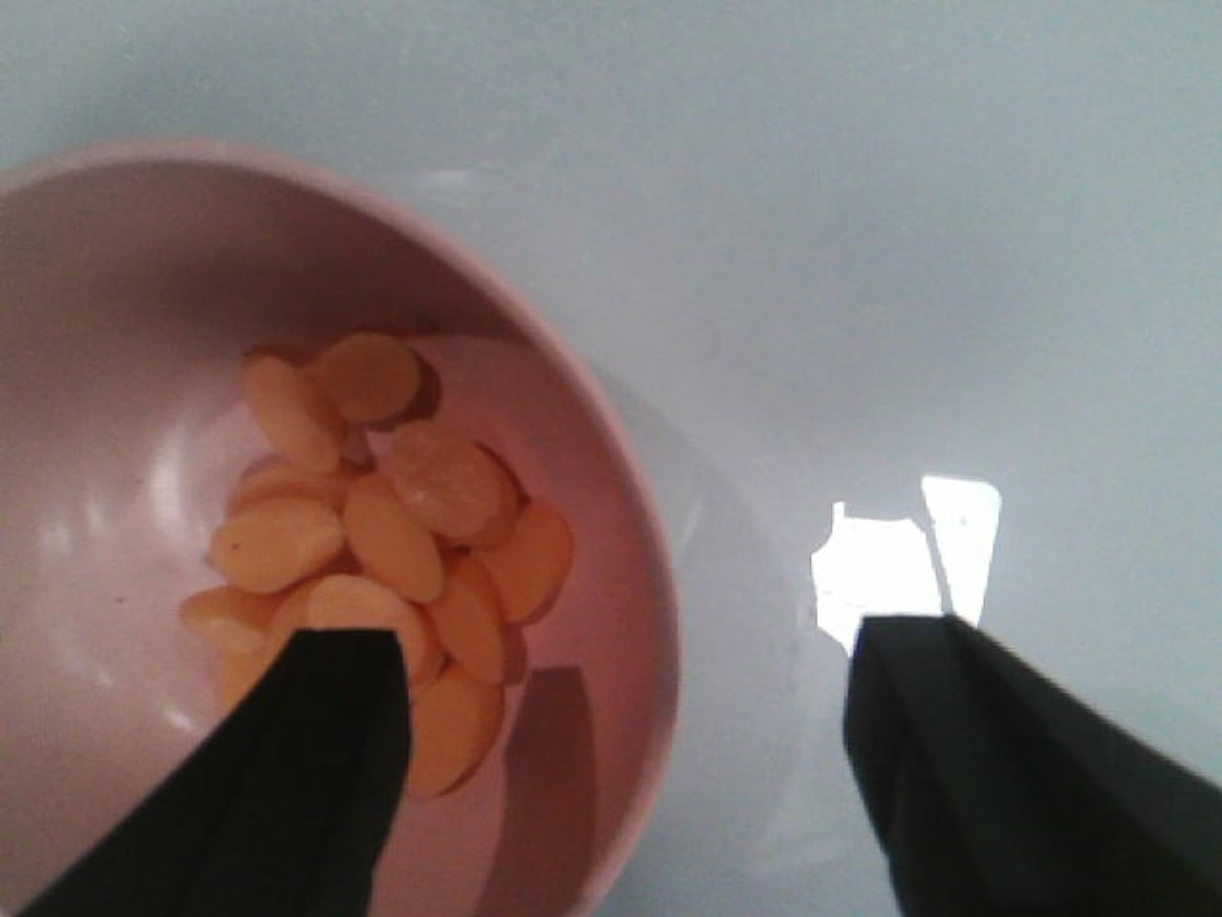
How far away from the viewer does the bowl sit?
Options: 8 cm | 12 cm | 17 cm | 6 cm
17 cm
How far away from the viewer does the ham sit?
Options: 48 cm | 18 cm | 78 cm | 29 cm
18 cm
Is the breadth of the ham smaller than 3 cm?
Options: Yes | No
Yes
